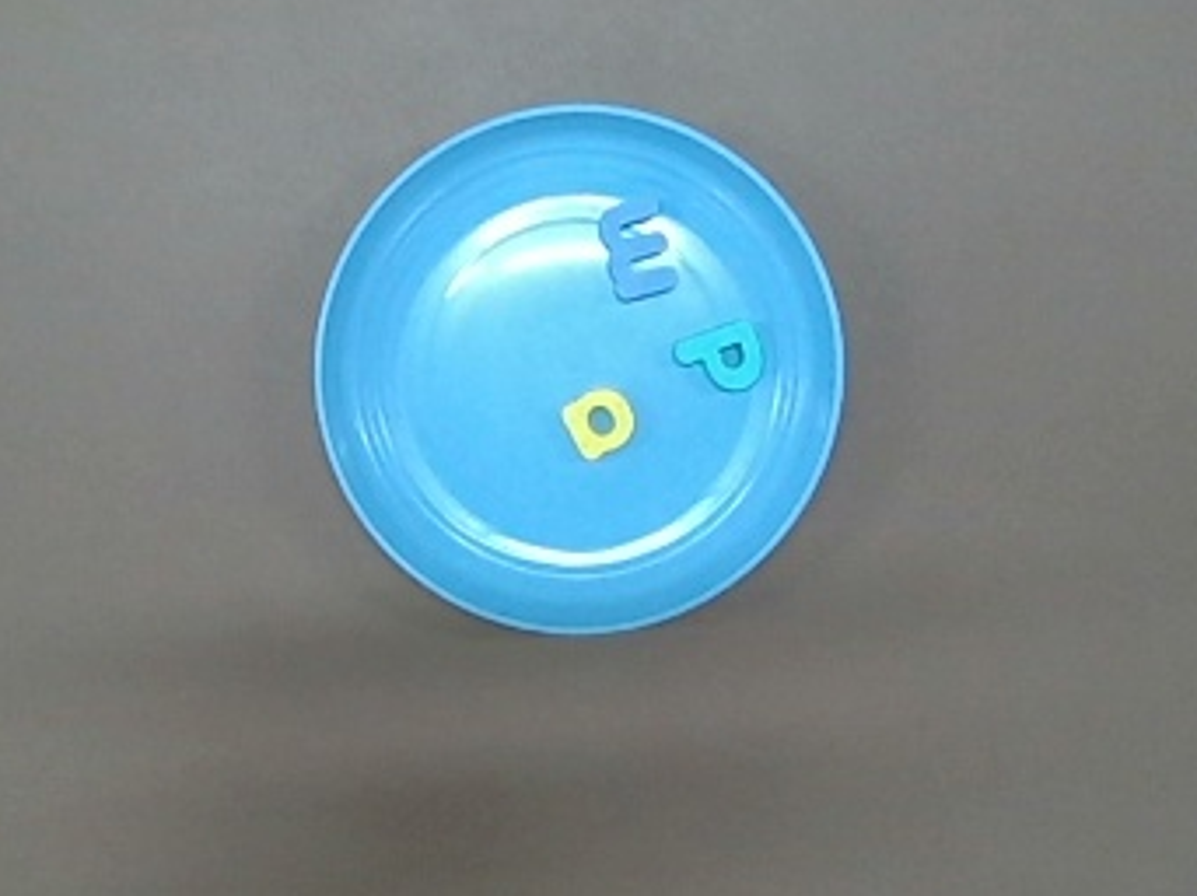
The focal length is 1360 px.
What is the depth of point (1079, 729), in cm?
55.0
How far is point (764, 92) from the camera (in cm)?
51.7
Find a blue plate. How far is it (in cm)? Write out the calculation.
Pixel: (582, 334)
Edges: (316, 369), (841, 369)
Size in pixels = 841 − 316 = 525 px
True size ≈ 19.6 cm
Distance from the camera = focal length × true size ÷ size in pixels = 1360 × 19.6 ÷ 525 = 50.8 cm
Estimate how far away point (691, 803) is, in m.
0.555
